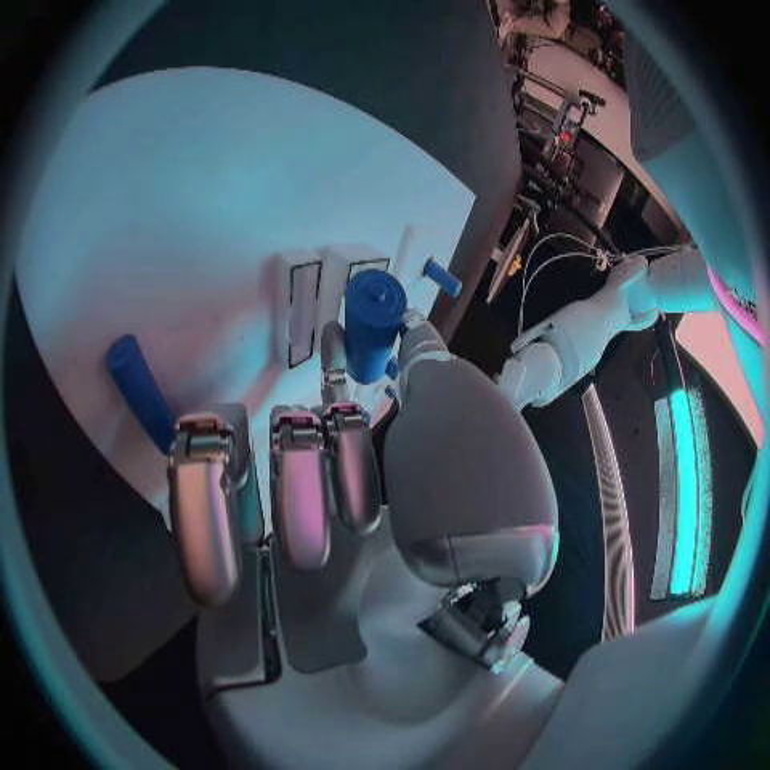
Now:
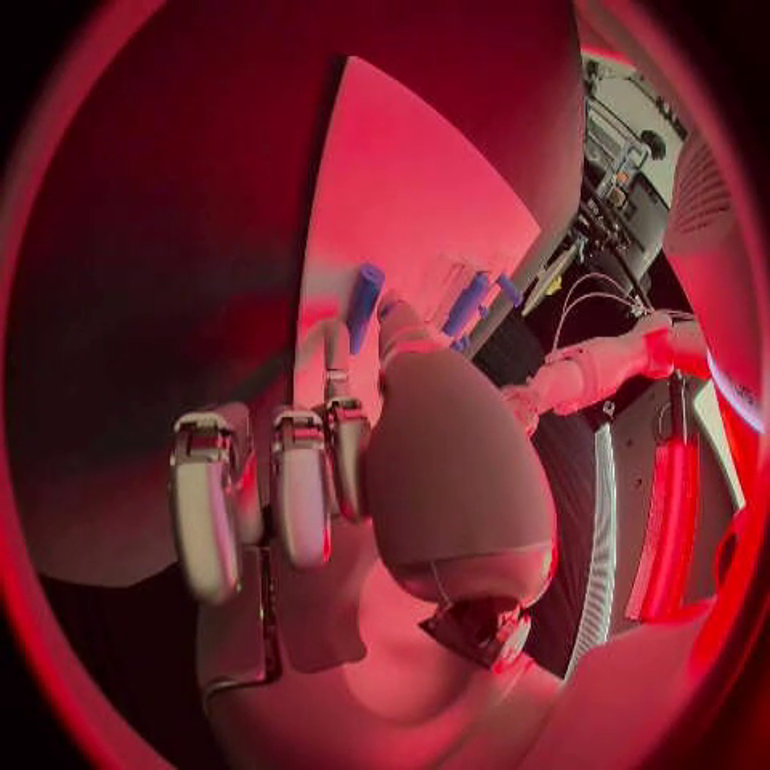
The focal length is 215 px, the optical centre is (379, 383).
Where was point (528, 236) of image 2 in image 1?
[459, 203]
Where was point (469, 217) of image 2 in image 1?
[308, 181]
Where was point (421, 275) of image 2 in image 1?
[251, 299]
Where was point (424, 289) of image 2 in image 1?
[275, 316]
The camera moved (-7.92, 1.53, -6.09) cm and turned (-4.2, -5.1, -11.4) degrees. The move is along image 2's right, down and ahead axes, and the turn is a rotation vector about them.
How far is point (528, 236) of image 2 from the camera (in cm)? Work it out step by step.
In image 1: (459, 203)
Lens distortion: too large to triangulate
Depth by eye ≈ 25.4 cm
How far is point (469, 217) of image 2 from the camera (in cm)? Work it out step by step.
In image 1: (308, 181)
Lens distortion: too large to triangulate
Depth by eye ≈ 13.9 cm
